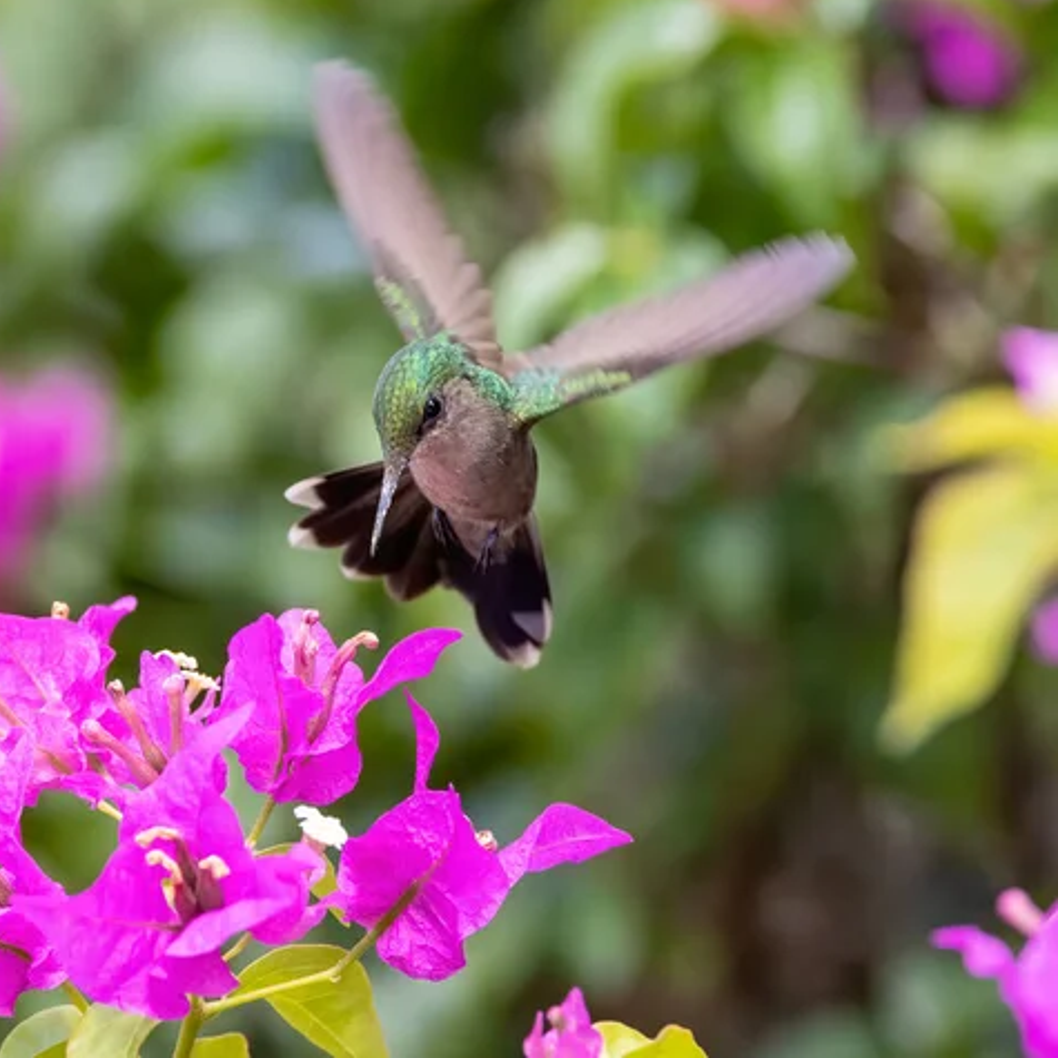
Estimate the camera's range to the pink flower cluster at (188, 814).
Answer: approx. 13.1 inches
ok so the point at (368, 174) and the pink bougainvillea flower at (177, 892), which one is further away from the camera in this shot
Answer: the point at (368, 174)
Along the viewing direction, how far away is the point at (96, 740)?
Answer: approx. 13.5 inches
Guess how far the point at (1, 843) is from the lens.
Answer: approx. 13.4 inches
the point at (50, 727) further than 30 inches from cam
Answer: no
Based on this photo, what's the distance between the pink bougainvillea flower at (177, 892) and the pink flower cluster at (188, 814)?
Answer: approx. 0.4 inches
